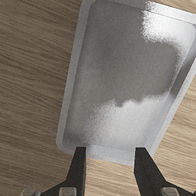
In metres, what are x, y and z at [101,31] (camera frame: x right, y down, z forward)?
(0.003, -0.057, 0.159)

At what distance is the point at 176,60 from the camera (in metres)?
0.170

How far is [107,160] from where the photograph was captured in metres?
0.206

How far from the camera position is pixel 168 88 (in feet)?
0.601

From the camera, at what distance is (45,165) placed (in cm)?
23.6

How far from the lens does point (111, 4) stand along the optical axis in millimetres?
149

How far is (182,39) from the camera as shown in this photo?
0.530 feet

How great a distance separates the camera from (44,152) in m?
0.226

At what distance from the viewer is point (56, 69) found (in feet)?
0.584

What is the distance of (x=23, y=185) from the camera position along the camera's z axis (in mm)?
253
